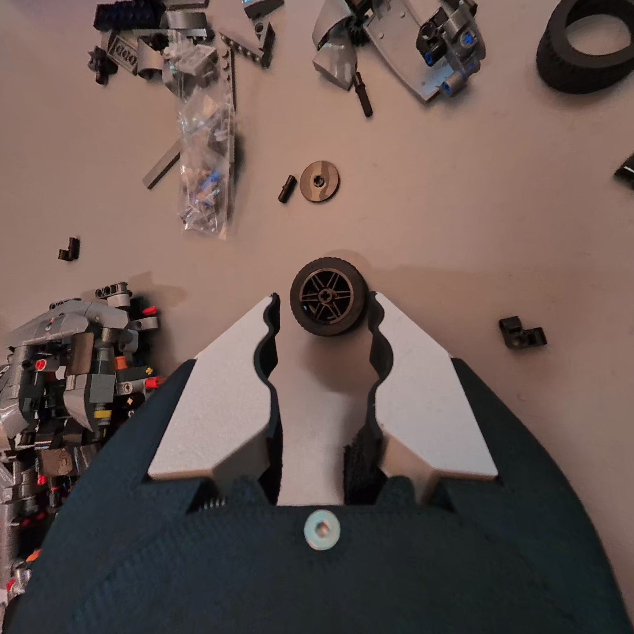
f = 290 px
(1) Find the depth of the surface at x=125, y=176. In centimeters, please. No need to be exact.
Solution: It's roughly 22 cm from the lens.
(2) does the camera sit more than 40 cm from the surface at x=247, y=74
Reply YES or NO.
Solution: NO
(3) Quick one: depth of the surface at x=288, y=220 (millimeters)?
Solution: Maybe 182 mm.
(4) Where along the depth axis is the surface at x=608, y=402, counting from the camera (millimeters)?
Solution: Close to 127 mm.
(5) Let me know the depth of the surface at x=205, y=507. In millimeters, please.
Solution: The surface at x=205, y=507 sits about 60 mm away.
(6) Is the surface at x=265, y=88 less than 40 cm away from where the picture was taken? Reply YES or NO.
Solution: YES
